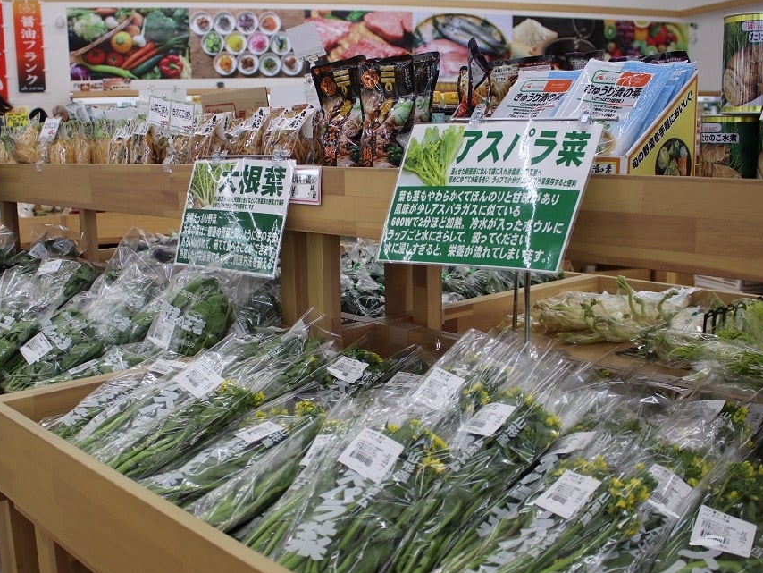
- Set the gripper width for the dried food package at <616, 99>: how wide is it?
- roughly 0.15 m
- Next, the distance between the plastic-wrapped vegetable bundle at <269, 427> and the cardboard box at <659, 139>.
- roughly 0.64 m
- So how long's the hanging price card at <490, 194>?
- roughly 0.26 m
